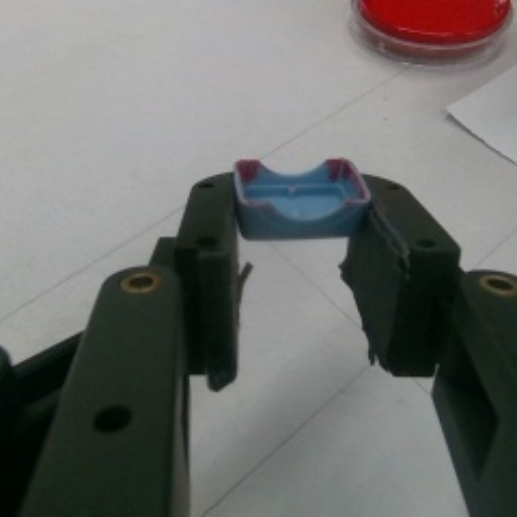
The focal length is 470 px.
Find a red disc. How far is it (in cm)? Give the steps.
Position in the image: (431, 22)
Edges: (369, 22), (505, 22)
Size in the image = 505 - 369 = 136 px
Actual size ~ 6.5 cm
Depth = focal length * actual size / size in the image = 470 * 6.5 / 136 = 22.5 cm
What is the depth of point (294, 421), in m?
0.135
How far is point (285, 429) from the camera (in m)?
0.133
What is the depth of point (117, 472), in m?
0.047
